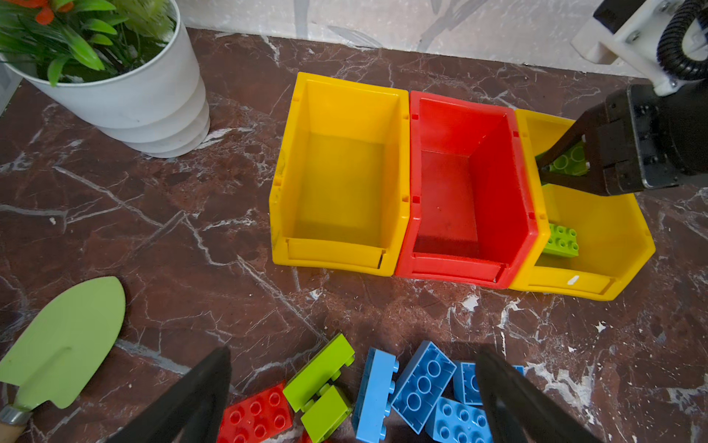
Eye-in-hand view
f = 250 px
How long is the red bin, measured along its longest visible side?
7.2 in end to end.
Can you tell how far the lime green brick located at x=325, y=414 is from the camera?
Approximately 7.4 in.
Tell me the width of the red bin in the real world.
I'd estimate 4.7 in.
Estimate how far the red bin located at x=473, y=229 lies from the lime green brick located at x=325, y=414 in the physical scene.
Straight line: 9.5 in.
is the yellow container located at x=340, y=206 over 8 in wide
nope
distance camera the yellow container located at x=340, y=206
Roughly 11.7 in.
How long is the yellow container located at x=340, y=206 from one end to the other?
Roughly 7.2 in.
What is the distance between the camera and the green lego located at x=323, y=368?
I'd say 8.4 in.
